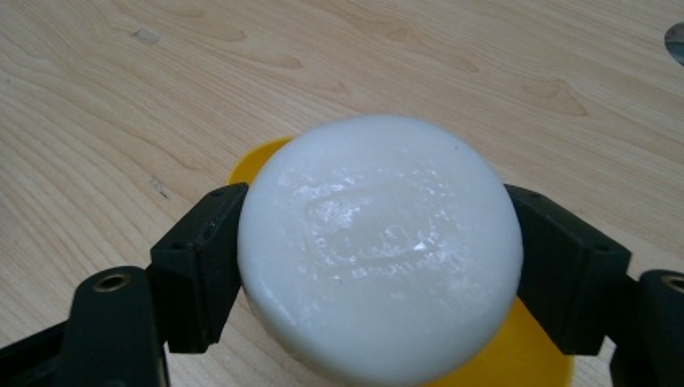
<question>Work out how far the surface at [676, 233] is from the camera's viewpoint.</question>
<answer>About 6.7 inches.</answer>
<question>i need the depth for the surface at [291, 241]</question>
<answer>Around 2.9 inches.</answer>
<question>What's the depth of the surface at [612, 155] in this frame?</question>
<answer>Depth: 7.5 inches.</answer>
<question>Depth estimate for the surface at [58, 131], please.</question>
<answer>Roughly 8.5 inches.</answer>
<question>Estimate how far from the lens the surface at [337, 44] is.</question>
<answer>I'd say 9.2 inches.</answer>
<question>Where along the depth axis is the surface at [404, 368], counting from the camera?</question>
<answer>2.5 inches or so.</answer>
